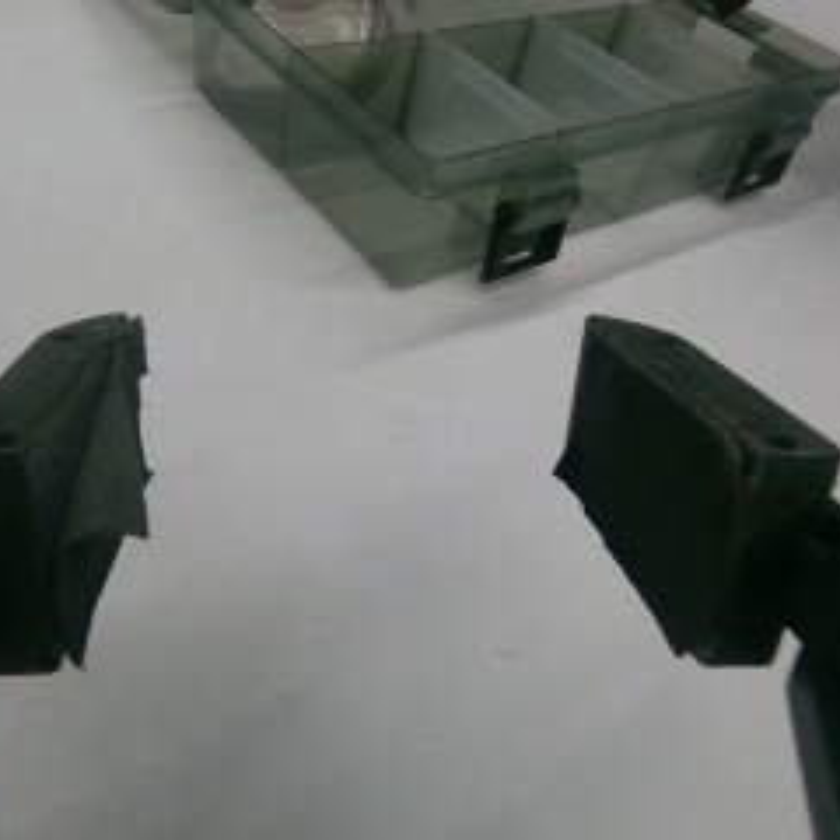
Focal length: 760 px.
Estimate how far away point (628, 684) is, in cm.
14.7
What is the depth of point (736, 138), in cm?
25.2
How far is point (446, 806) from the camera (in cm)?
12.7
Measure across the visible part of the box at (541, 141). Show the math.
True span: about 18.4 cm
Opposite edges: (253, 141), (799, 141)
Span in pixels = 799 - 253 = 546 px
